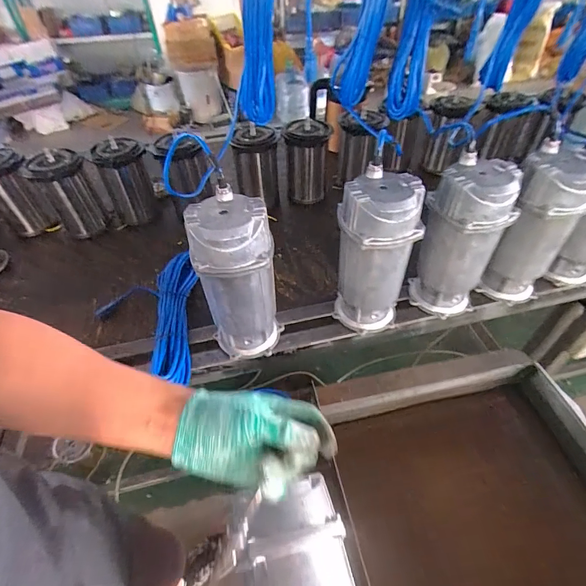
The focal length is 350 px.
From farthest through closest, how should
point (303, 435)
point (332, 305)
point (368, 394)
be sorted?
point (332, 305) → point (368, 394) → point (303, 435)

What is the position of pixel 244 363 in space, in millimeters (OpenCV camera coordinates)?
(-98, 141, 704)

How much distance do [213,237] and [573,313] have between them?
1110mm

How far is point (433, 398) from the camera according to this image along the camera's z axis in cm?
70.2

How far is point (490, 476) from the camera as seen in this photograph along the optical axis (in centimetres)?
65.5

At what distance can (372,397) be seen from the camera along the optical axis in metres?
0.644

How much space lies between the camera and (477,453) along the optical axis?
671 mm

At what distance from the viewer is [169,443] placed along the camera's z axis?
0.347 m

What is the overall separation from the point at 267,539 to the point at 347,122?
0.994 metres

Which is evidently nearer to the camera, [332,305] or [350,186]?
[350,186]

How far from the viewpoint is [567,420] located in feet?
2.079

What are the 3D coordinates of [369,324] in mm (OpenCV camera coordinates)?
(157, 66, 728)

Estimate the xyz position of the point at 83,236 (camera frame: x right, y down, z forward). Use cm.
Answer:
(-60.9, -16.5, 102.6)

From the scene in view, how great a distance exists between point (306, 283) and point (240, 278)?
31.5cm

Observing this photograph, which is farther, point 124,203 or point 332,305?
point 124,203

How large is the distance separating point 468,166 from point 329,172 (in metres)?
0.663

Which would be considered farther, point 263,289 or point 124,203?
point 124,203

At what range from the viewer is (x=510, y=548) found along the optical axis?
615 mm

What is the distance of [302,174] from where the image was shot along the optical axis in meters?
1.103

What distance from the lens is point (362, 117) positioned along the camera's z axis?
0.996m

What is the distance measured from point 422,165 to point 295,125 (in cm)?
50.2

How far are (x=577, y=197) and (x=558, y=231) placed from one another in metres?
0.062

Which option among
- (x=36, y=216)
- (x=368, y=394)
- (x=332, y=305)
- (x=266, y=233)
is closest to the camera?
(x=266, y=233)
